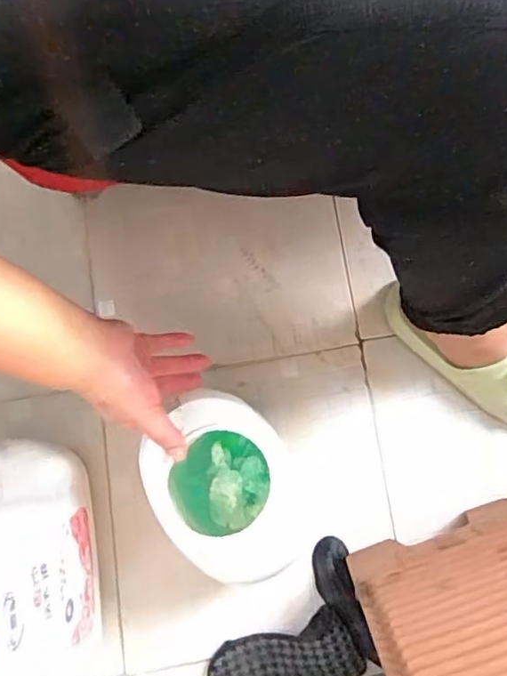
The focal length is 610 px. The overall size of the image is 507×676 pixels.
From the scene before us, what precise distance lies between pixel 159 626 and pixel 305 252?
1.455 ft

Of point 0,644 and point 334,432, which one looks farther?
point 334,432

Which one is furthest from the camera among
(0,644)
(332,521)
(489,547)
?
(332,521)

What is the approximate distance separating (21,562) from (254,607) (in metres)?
0.269

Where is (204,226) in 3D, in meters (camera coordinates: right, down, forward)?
(-0.053, -0.142, 0.757)

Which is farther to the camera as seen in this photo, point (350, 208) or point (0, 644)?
point (350, 208)

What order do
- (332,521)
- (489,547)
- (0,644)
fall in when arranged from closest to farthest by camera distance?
1. (0,644)
2. (489,547)
3. (332,521)

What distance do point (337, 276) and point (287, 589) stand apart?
0.356 meters

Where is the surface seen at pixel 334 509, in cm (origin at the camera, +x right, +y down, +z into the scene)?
(9.9, 18.9, 69.1)

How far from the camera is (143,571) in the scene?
702mm

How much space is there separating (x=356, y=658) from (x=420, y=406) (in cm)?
26.8

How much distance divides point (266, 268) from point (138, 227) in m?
0.164

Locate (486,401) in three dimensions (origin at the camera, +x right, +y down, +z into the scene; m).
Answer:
(0.268, 0.070, 0.661)

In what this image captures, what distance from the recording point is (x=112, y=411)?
48.3 cm

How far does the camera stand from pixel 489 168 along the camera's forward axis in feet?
1.003

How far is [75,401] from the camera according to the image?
29.03 inches

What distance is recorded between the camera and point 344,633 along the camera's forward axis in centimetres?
64.2

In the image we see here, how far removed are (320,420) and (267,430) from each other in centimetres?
16.3

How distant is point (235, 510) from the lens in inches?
26.11

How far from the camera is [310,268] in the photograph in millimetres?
737

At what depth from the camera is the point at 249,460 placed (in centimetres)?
66.9

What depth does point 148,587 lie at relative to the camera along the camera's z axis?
0.697m

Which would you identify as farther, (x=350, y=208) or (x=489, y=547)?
(x=350, y=208)
